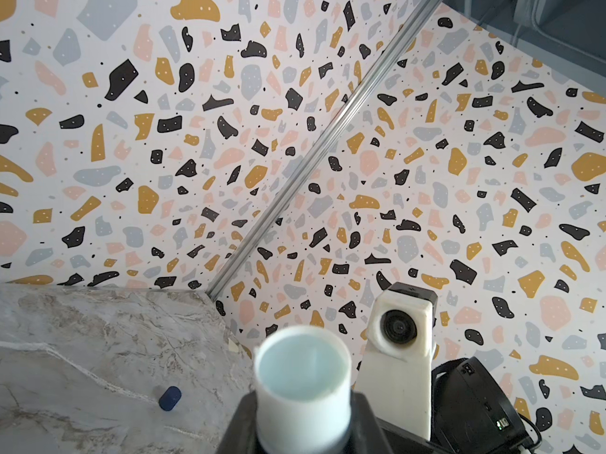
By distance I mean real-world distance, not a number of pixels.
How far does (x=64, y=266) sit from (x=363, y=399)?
648 mm

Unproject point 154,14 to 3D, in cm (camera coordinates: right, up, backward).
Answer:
(-20.0, 26.7, -43.6)

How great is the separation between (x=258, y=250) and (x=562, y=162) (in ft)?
2.42

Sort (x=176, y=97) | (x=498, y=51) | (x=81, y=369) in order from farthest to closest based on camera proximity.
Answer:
1. (x=498, y=51)
2. (x=176, y=97)
3. (x=81, y=369)

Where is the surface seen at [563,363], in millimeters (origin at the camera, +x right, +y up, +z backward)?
(500, -244, -591)

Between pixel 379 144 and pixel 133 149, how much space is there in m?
0.55

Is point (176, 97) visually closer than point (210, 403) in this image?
Yes

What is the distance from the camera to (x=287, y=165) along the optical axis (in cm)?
81.9

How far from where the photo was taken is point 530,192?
0.67 meters

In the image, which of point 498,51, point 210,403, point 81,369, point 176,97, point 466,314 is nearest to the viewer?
point 81,369

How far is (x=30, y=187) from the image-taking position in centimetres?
45.7

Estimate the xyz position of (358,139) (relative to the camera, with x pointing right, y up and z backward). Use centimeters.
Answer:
(14.4, 21.2, -83.0)

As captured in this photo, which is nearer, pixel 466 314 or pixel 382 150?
pixel 466 314

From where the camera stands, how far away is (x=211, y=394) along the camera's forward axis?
591mm

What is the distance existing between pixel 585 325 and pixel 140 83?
87.2 cm

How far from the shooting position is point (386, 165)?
0.79 meters

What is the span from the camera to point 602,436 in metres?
0.55

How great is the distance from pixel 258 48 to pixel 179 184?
0.28m

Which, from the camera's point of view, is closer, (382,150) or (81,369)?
(81,369)

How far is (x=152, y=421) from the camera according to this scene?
0.47 meters

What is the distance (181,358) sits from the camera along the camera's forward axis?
1.995 ft

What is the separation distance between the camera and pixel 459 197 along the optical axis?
721 mm

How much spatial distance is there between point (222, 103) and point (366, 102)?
0.41 meters
